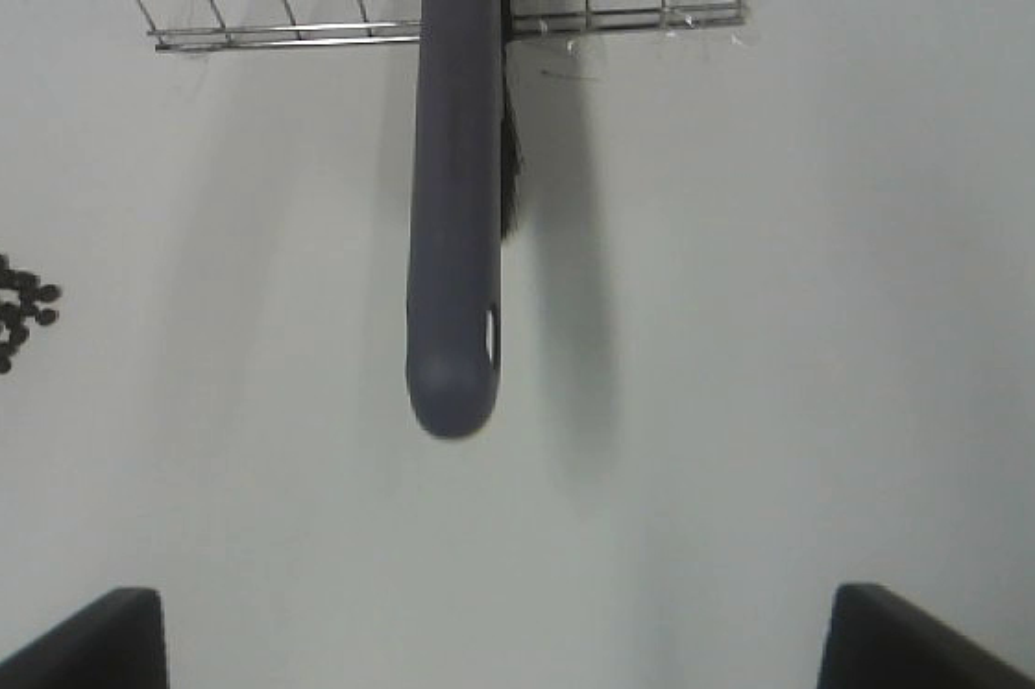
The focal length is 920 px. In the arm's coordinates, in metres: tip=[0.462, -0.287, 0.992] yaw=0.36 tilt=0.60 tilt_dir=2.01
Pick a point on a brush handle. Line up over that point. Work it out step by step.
Brush handle: pixel (451, 303)
Where the gripper would land: (512, 637)
Gap right in the picture ≈ -0.015 m
Gap up in the picture ≈ 0.096 m
Picture right, in the arm's axes = (cos(yaw), sin(yaw)) = (cos(0.36), sin(0.36)) = (0.936, 0.352)
Picture up, in the arm's axes = (-sin(yaw), cos(yaw)) = (-0.352, 0.936)
Move = gap right · picture right + gap up · picture up = -0.015 · (0.936, 0.352) + 0.096 · (-0.352, 0.936) = (-0.048, 0.085) m
Target = tip + move = (0.462, -0.287) + (-0.048, 0.085) = (0.414, -0.202) m
Distance to move = √((-0.048)² + 0.085²) = 0.098 m
Lined up already (within 0.02 m)? 0.098 ≥ 0.02, so no
